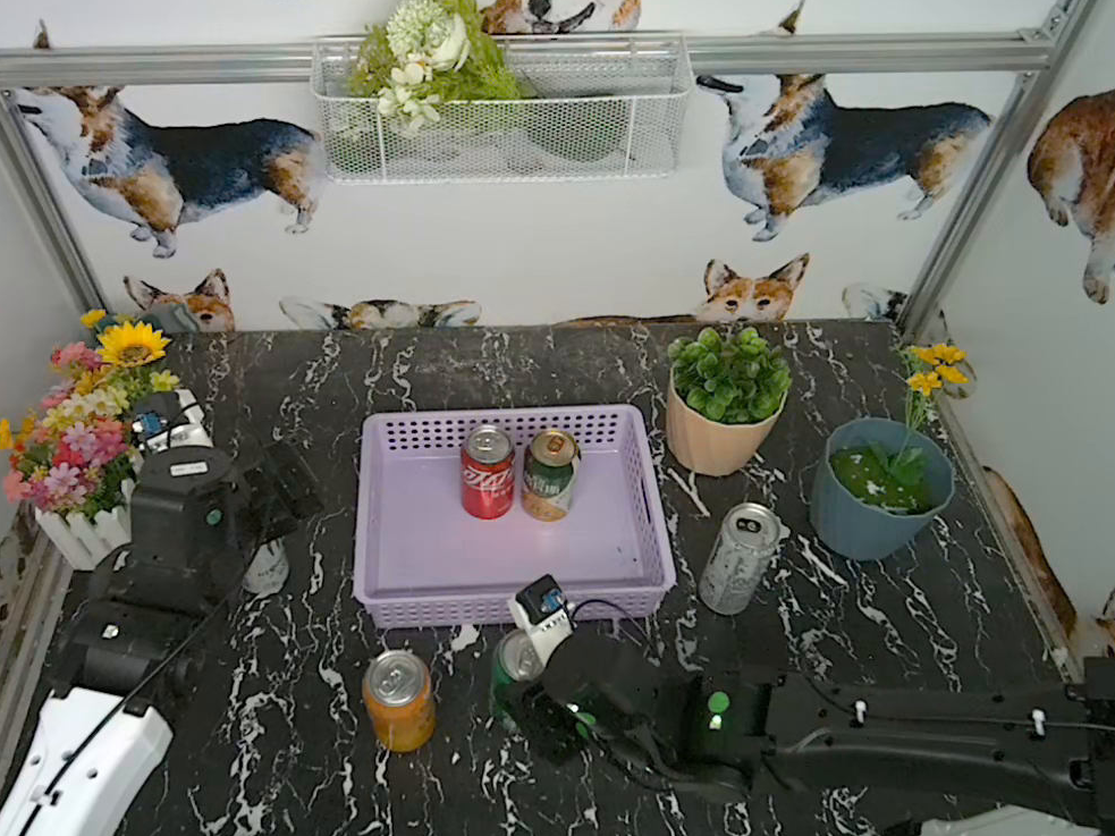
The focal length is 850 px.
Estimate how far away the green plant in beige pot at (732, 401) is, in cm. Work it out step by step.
Endpoints: (728, 328), (736, 474)
True size ≈ 18.2 cm
Size in the image = √((736 − 728)² + (474 − 328)²) = 146 px
Distance from the camera = focal length × true size ÷ size in the image = 850 × 18.2 ÷ 146 = 106.0 cm
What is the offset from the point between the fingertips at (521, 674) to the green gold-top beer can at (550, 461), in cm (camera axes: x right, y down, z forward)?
4.1, -19.3, 14.8
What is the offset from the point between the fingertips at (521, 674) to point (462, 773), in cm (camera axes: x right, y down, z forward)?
-5.7, 11.1, 3.8
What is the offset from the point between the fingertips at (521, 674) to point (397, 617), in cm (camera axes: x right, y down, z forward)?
-12.9, -2.6, 11.0
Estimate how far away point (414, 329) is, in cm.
126.1
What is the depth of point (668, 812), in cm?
82.2
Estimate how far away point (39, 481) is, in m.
0.85
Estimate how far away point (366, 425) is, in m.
1.03
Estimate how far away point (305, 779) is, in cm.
84.5
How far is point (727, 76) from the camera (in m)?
0.99
